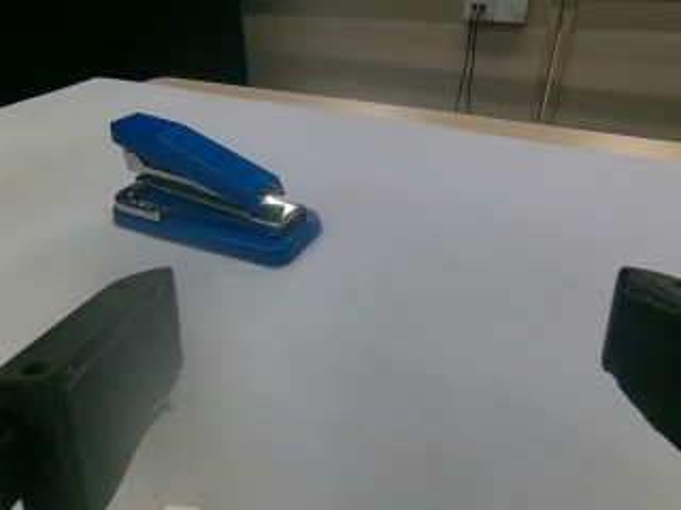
> In this picture, how far from the camera is point [286, 387]? Report lengths in millimetres. A rough figure will do.
187
> how about point [81, 287], is it farther than 450 millimeters from the camera
no
> Camera distance of point [41, 58]? Report lengths in millimetres. A rough figure will do.
840
> Camera distance of point [507, 26]? Report lengths in millimetres. A rough figure will do.
1288
> Estimate the distance between the camera and point [224, 22]. Report lengths in millimetres. A rough figure will do.
1213
> Tell me the distance from the camera to point [426, 90]. Report lengths in millimetres. A rough figure will do.
1459
> Measure point [286, 387] to point [81, 287], straight line. Report lengths in millimetres. A rough figure will do.
135
> Can you measure point [41, 58] to point [426, 90]? Report lengths in millimetres. A rough figure will do.
1037
